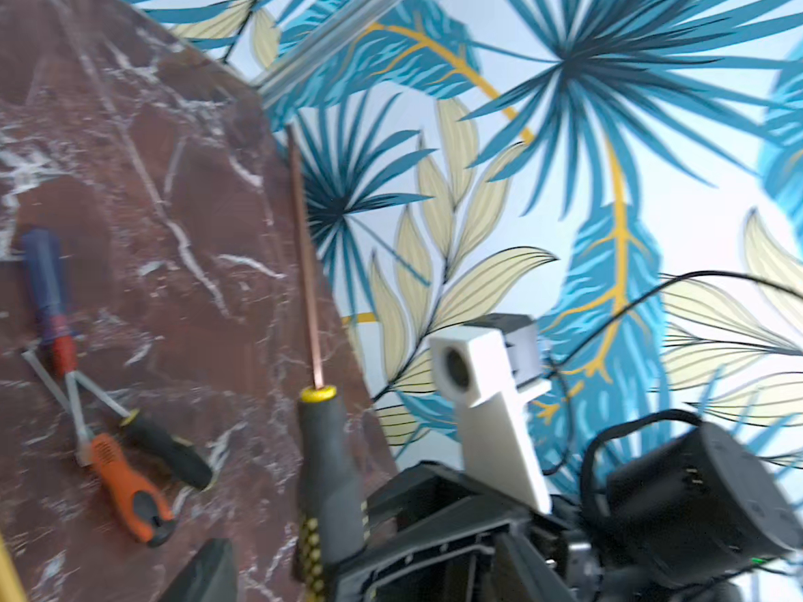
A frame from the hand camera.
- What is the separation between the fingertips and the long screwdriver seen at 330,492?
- roughly 3.1 inches
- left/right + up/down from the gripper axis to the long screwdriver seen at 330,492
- left by 0.5 inches, then down by 2.0 inches
